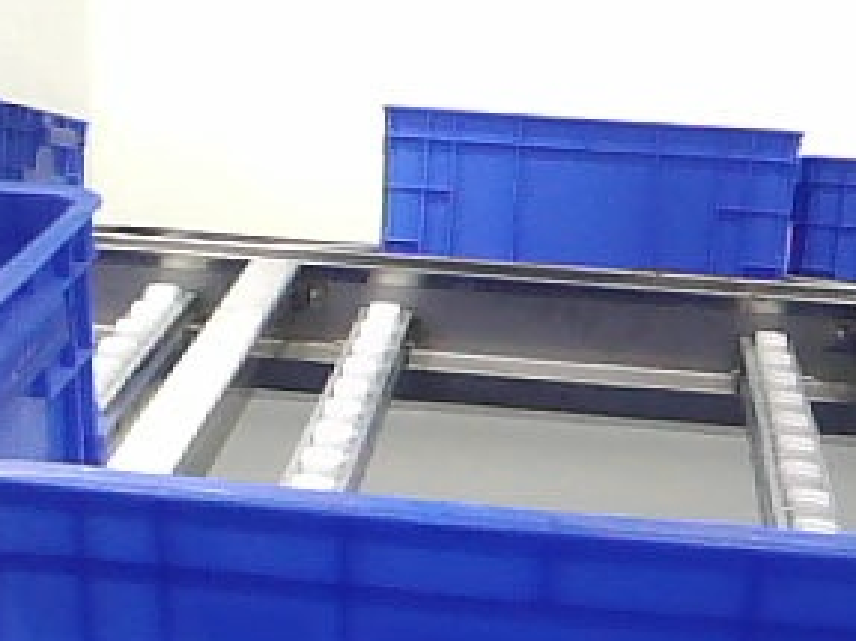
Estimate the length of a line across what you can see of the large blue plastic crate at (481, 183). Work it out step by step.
Real span: about 39.4 cm
Opposite edges: (387, 179), (789, 205)
Span in the image = sqrt((789 - 387)^2 + (205 - 179)^2) = 403 px
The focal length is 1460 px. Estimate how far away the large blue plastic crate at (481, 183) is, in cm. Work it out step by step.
Distance from the camera = focal length * real span / span in the image = 1460 * 39.4 / 403 = 142.7 cm
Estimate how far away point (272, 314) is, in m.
1.067
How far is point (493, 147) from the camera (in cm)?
142.9
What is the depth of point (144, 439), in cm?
85.2
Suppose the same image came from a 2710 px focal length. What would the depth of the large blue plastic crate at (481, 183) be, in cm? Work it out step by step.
Distance from the camera = focal length * real span / span in the image = 2710 * 39.4 / 403 = 264.9 cm
